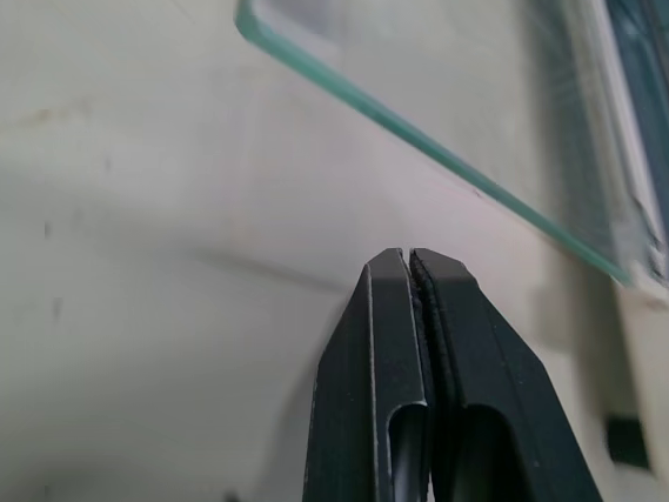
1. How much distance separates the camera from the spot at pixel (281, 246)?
10.5 centimeters.
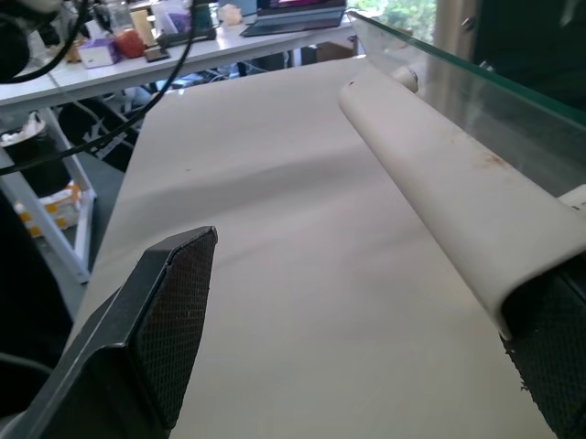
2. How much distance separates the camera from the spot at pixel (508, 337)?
7.4 centimeters.
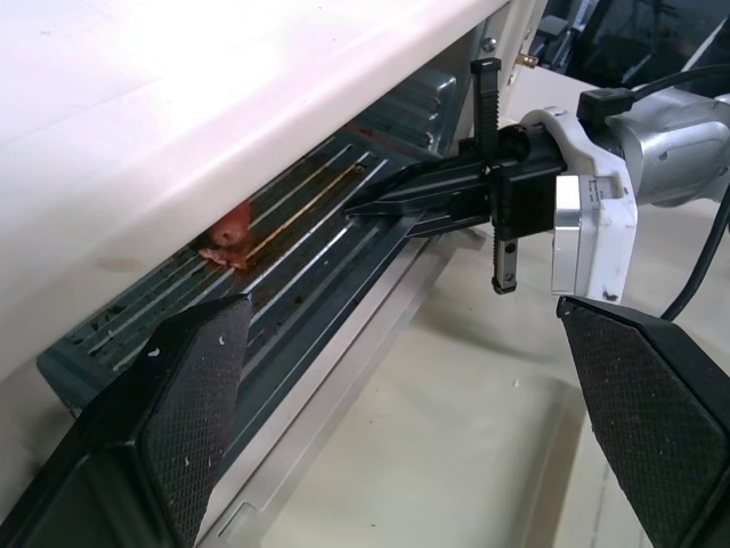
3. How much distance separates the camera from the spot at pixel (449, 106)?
26.0 centimeters.
